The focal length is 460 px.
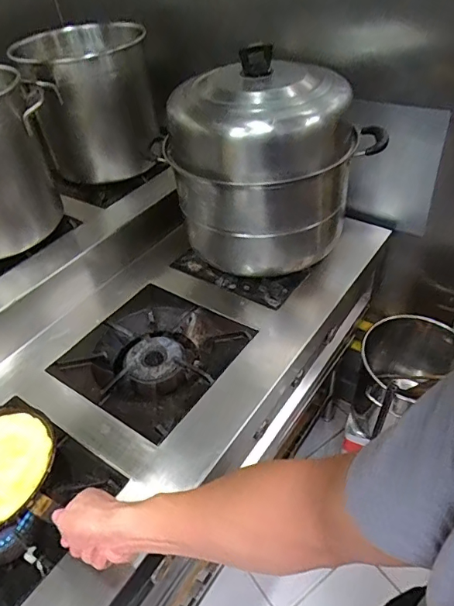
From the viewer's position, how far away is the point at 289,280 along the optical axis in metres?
1.02

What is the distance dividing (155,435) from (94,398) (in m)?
0.14

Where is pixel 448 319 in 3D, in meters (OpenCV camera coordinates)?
(0.621, 0.047, 1.275)

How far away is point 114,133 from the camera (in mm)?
1102

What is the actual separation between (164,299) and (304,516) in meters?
0.68

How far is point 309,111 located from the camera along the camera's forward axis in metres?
0.82

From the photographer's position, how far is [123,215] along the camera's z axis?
112.7 centimetres

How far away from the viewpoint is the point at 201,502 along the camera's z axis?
45.1 centimetres

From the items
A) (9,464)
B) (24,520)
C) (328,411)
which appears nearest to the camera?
(24,520)

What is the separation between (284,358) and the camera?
1.10 meters

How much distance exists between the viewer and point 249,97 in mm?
818

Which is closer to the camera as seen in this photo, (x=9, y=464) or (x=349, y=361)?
(x=9, y=464)

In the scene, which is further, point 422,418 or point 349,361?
point 349,361

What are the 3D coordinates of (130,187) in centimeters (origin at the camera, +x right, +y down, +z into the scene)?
(-24.5, -29.4, 115.8)

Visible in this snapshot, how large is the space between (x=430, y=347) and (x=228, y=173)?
75.7cm

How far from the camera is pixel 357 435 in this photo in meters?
1.26

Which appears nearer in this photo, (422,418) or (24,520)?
(422,418)

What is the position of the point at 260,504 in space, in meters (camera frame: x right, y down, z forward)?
(0.030, 0.180, 0.407)

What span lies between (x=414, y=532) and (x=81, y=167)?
108.6 centimetres

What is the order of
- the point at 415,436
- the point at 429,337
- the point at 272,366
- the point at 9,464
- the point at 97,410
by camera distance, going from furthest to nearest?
the point at 429,337 → the point at 272,366 → the point at 97,410 → the point at 9,464 → the point at 415,436

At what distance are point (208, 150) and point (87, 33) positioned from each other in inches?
20.62

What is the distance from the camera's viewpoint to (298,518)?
0.38 m

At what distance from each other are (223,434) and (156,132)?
0.76 meters
